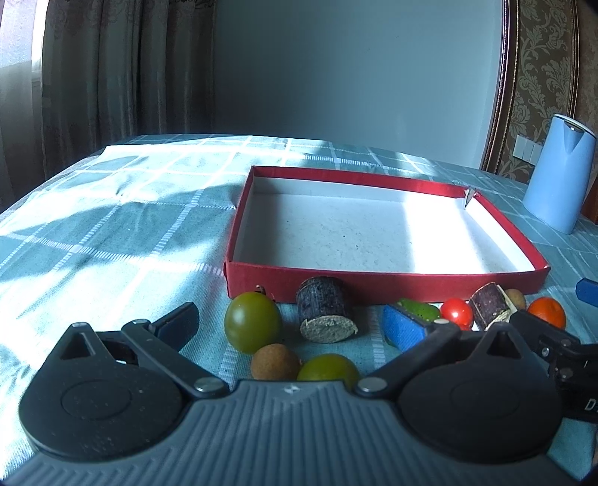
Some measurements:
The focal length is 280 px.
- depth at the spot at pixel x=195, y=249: 231 millimetres
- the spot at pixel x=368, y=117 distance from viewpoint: 1028 millimetres
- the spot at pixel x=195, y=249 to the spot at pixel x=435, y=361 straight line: 206 millimetres
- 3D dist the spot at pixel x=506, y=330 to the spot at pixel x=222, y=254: 206 millimetres
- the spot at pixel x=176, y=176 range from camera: 368 millimetres
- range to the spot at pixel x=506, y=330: 72 millimetres
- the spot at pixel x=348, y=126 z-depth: 1072 millimetres
